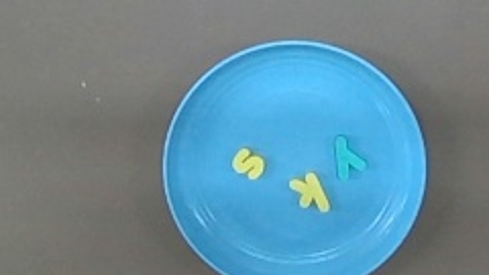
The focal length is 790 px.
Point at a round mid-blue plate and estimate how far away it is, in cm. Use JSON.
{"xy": [294, 168], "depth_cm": 61.3}
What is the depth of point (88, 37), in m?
0.602
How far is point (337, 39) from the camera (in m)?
0.605
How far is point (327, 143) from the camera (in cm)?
61.1
